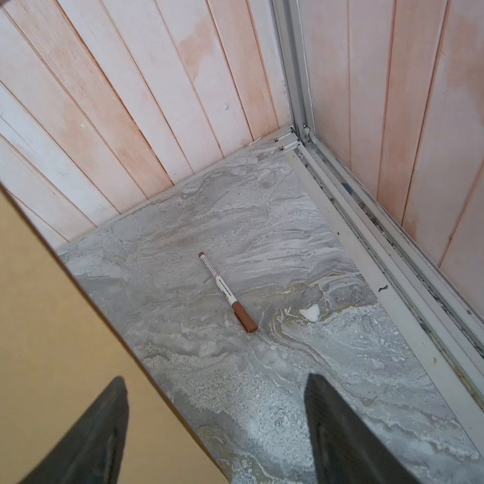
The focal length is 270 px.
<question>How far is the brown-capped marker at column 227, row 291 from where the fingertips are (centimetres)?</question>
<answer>Roughly 27 centimetres.</answer>
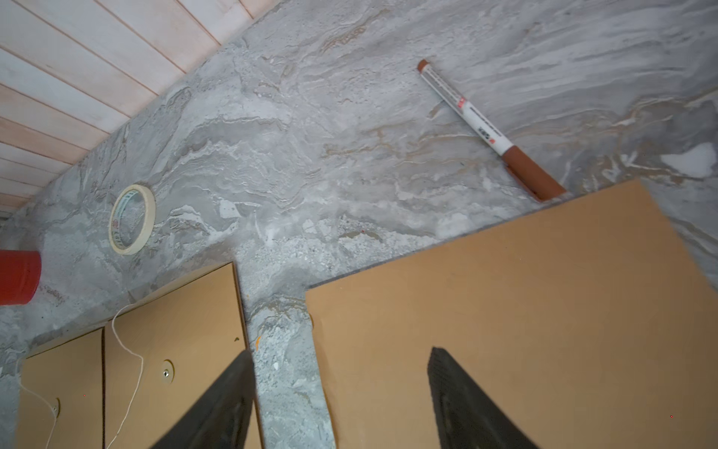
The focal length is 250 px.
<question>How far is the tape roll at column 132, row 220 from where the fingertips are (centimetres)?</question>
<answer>Roughly 42 centimetres.</answer>
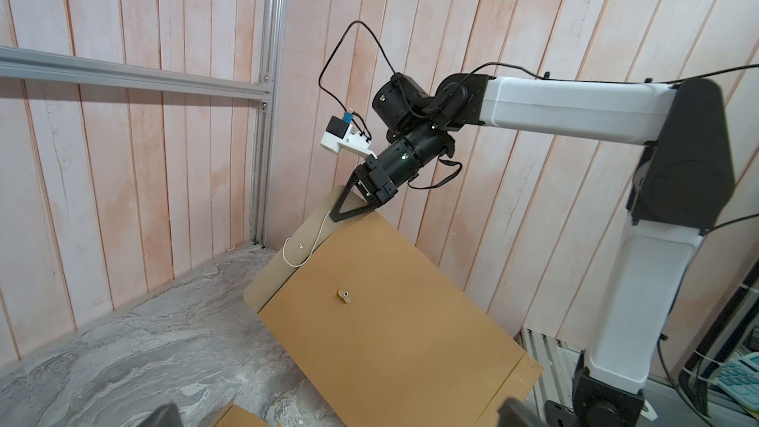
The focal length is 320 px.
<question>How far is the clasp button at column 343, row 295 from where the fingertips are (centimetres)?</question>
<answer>Roughly 38 centimetres.</answer>
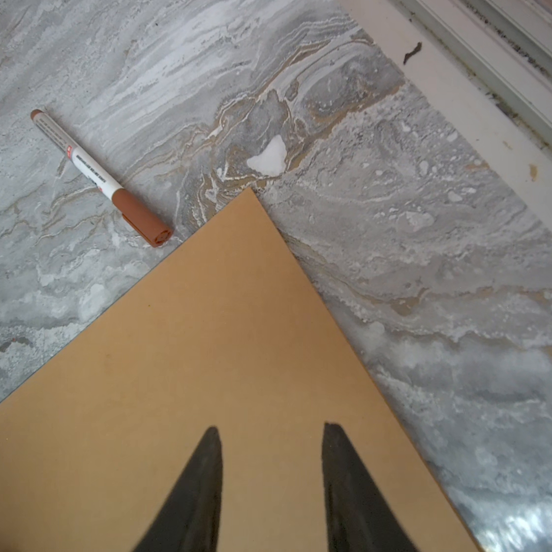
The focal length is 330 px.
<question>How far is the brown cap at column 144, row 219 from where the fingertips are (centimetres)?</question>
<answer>Roughly 13 centimetres.</answer>
